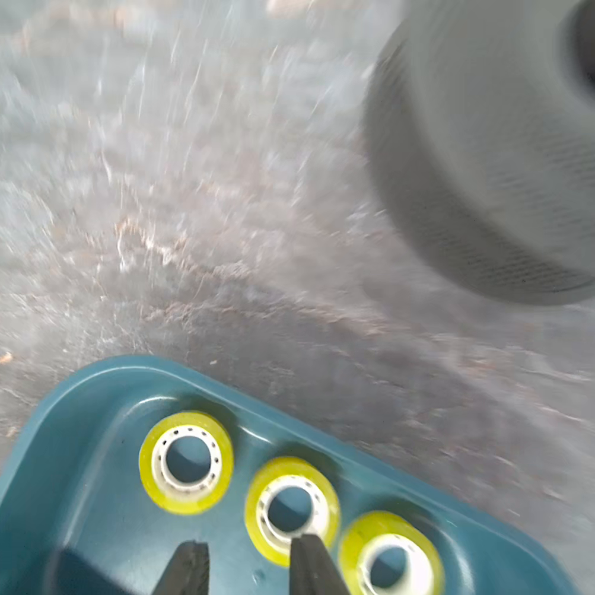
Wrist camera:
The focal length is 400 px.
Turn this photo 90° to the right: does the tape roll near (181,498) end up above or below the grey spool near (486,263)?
above
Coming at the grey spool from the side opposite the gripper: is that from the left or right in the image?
right
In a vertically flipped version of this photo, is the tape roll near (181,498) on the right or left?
left
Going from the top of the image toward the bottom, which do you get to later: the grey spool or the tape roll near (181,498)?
the tape roll
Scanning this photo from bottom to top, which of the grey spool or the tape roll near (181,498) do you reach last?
the grey spool
